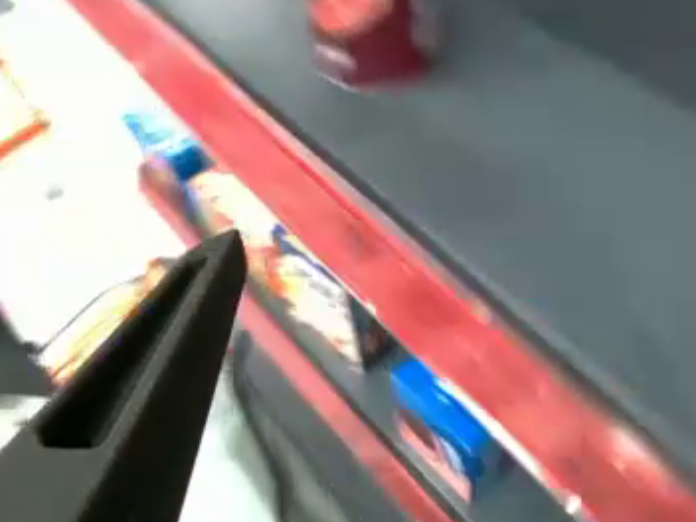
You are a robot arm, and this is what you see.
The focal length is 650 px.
[request] How much distance separates the camera from pixel [629, 392]? Tell me briefly.
[reply] About 0.213 meters from the camera.
[request] From the camera, how far is pixel [432, 66]? Tell me briefly.
[reply] 0.331 meters, roughly.
[request] For this image, is pixel [256, 499] less than 3 meters away from the camera? Return a boolean.
[reply] True
[request] What's the distance between pixel [629, 392] and pixel [633, 10]? Tell me briefly.
[reply] Around 0.231 meters, point to point.
[request] please estimate depth for pixel [633, 10]
Tell me briefly.
[reply] Pixel [633, 10] sits about 0.339 meters away.
[request] Judge whether pixel [477, 279] lies more than 0.2 meters away from the camera. Return a boolean.
[reply] True
[request] Could you estimate how far pixel [188, 313] is from the camera? Tell me briefly.
[reply] That's 0.100 meters.
